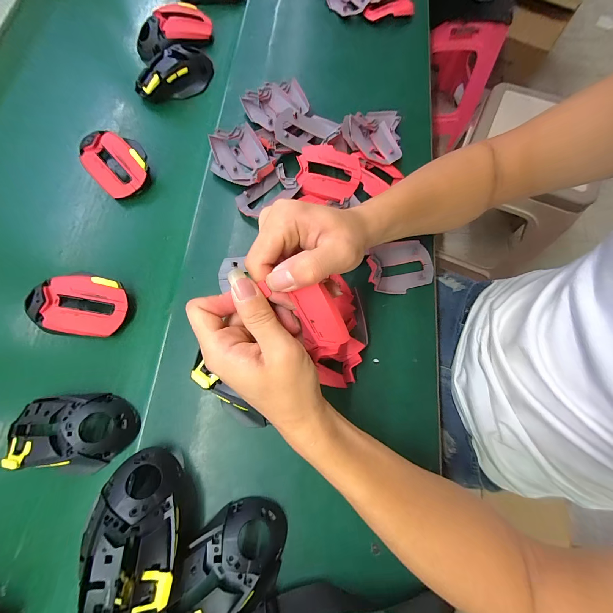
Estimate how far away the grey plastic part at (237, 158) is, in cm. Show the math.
Edges: (211, 160), (274, 160)
Actual span ~ 8.3 cm
Apparent span = 274 - 211 = 63 px
Focal length ~ 290 px
Distance = focal length * actual span / apparent span = 290 * 8.3 / 63 = 38.2 cm
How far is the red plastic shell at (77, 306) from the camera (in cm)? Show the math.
Edges: (25, 300), (130, 312)
Actual span ~ 11.6 cm
Apparent span = sqrt((130 - 25)**2 + (312 - 300)**2) = 106 px
Distance = focal length * actual span / apparent span = 290 * 11.6 / 106 = 31.7 cm
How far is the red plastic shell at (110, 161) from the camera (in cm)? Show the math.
Edges: (86, 135), (139, 192)
Actual span ~ 10.0 cm
Apparent span = sqrt((139 - 86)**2 + (192 - 135)**2) = 78 px
Distance = focal length * actual span / apparent span = 290 * 10.0 / 78 = 37.2 cm
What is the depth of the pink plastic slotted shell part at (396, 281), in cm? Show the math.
Edges: (367, 263), (433, 263)
Actual span ~ 7.7 cm
Apparent span = 433 - 367 = 66 px
Distance = focal length * actual span / apparent span = 290 * 7.7 / 66 = 33.8 cm
